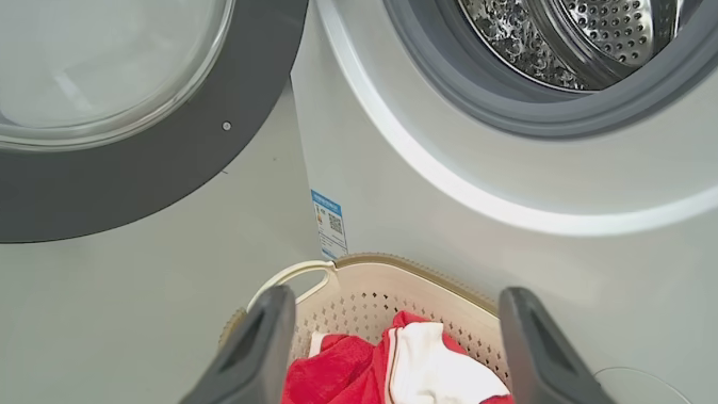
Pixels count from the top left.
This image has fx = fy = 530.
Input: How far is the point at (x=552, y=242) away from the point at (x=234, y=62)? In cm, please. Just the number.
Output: 31.9
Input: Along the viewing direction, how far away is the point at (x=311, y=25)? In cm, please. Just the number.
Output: 56.3
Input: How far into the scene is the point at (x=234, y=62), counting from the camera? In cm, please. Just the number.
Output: 49.9
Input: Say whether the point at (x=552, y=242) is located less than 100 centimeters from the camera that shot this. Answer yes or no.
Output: Yes.
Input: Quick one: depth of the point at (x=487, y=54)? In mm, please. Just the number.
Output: 464
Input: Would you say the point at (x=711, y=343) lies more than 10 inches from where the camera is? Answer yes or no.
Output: Yes.
